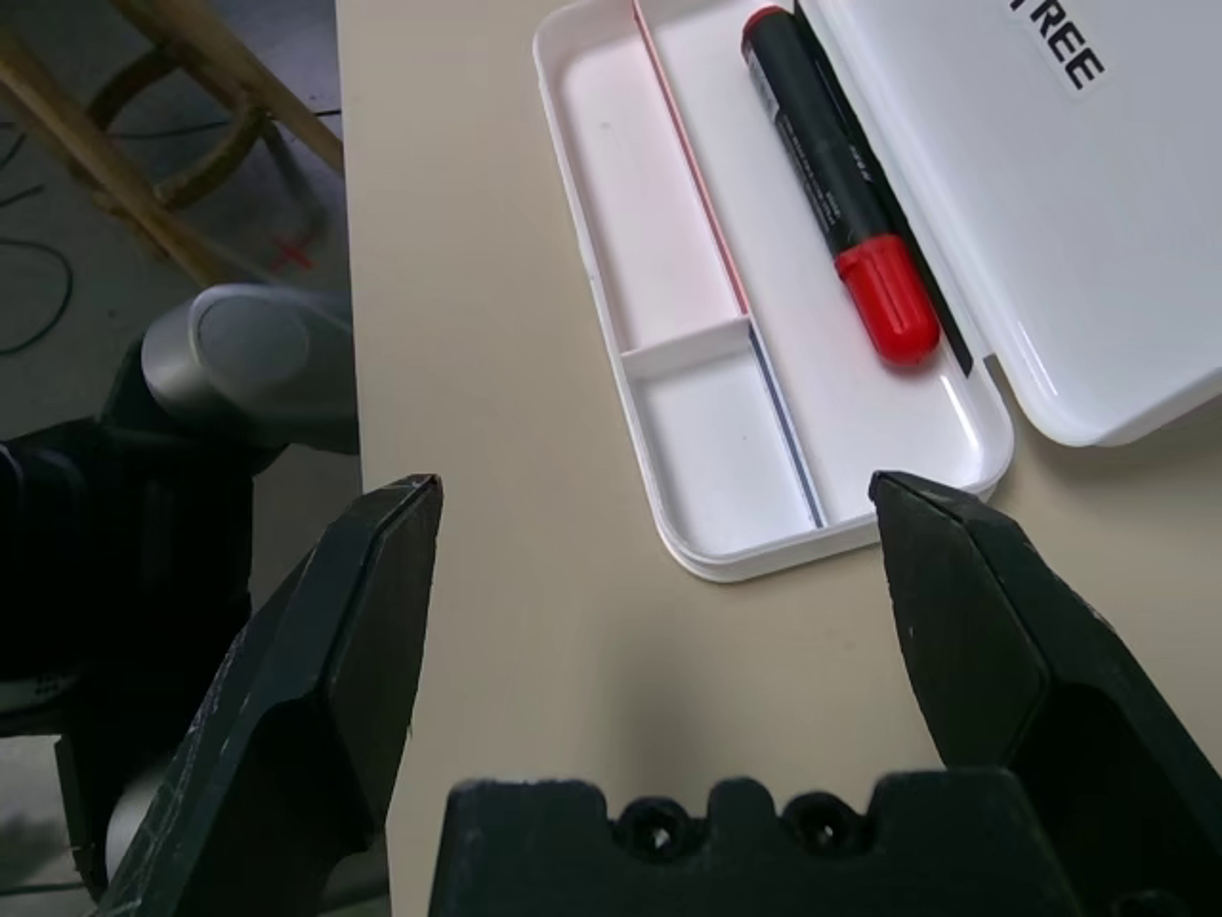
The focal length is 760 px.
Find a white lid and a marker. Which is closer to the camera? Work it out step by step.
White lid: at (1062, 205), depth: about 16.2 cm
Marker: at (875, 268), depth: about 19.2 cm
Compare the depths: 16.2 < 19.2
Closer to the camera: white lid
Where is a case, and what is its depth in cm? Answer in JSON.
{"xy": [766, 411], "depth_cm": 19.7}
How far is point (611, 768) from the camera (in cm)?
17.6
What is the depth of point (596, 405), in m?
0.212
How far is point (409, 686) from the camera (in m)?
0.106
